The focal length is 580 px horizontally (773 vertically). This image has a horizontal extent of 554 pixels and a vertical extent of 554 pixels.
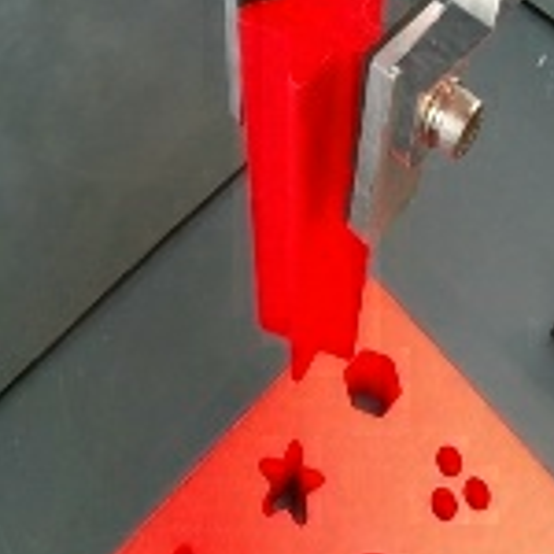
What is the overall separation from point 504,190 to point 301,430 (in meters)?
0.259

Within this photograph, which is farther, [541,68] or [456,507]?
[541,68]

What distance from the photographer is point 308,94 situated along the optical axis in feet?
0.394

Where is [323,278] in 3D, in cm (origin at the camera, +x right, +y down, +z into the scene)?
(1.3, 0.0, 16.5)

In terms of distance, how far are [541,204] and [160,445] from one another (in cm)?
33.9

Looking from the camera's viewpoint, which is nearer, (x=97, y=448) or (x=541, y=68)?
(x=97, y=448)

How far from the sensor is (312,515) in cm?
32.9

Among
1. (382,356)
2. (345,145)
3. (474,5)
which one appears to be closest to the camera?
(474,5)

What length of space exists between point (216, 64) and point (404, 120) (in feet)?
1.255

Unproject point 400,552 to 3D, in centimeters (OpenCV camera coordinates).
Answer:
(6.8, 11.4, 32.0)

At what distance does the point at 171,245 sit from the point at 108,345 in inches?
3.16

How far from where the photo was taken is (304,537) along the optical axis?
1.066 ft

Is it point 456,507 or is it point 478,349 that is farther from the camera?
point 478,349

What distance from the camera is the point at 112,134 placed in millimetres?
436

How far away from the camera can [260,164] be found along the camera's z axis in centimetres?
14.6

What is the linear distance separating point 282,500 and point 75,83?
0.264 metres

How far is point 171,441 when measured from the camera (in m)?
0.402

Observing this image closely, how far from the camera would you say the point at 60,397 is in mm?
417

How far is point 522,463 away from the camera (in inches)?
13.35

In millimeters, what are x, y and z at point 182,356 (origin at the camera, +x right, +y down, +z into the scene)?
(-69, 44, 430)

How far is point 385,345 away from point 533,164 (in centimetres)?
22.7

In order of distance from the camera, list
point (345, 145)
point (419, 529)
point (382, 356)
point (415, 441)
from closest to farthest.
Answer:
point (345, 145), point (419, 529), point (415, 441), point (382, 356)

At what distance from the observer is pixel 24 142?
40.3 centimetres
